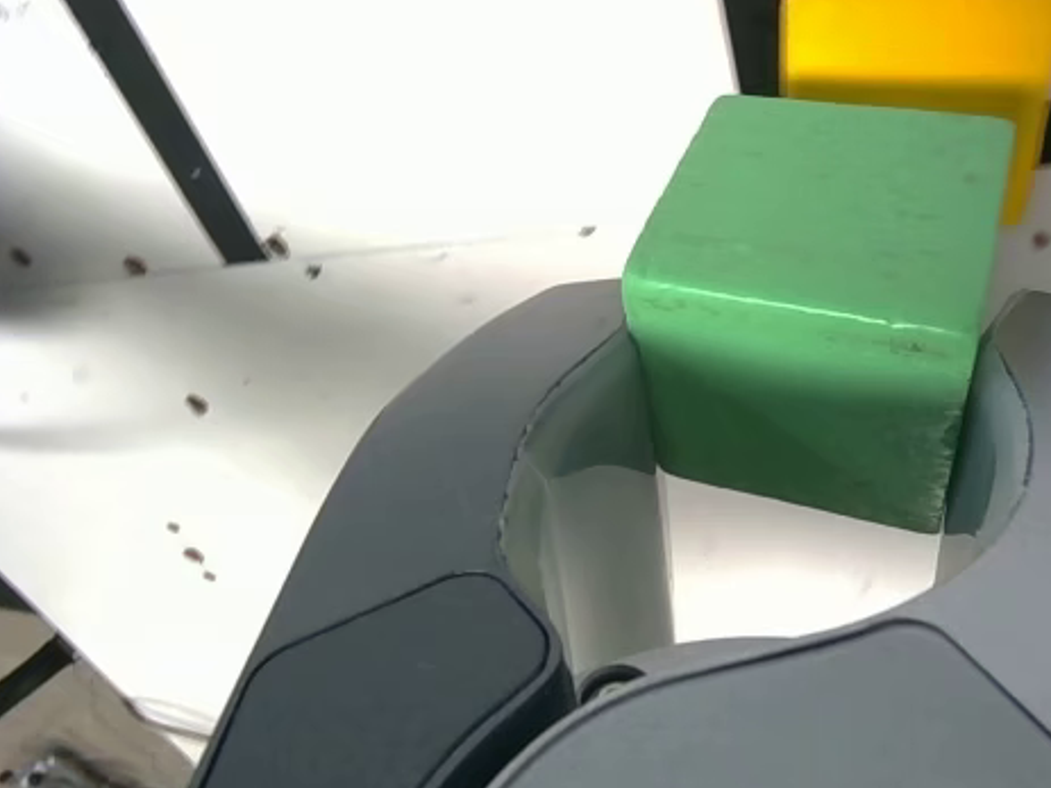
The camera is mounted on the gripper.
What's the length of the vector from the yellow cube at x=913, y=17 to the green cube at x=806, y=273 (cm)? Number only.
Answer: 5.5
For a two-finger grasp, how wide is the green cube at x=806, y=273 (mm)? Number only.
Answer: 39
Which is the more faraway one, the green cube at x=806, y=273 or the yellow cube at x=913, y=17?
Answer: yellow cube
